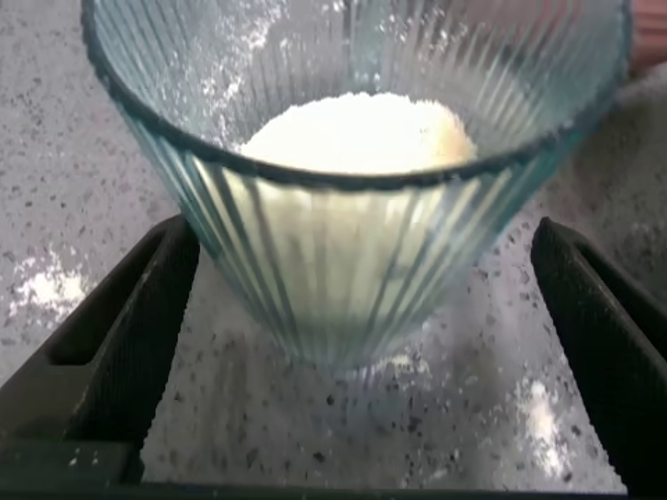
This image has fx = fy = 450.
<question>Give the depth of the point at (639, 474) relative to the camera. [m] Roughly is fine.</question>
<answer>Approximately 0.08 m.</answer>
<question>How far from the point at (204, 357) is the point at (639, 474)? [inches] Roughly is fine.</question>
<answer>Just about 5 in.</answer>
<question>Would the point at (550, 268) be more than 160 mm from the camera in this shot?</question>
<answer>No.</answer>
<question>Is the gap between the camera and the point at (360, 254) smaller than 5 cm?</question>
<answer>No.</answer>
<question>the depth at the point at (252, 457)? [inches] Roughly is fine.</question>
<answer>Around 5 in.</answer>
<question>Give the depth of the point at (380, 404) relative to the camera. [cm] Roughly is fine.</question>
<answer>The point at (380, 404) sits about 14 cm away.</answer>
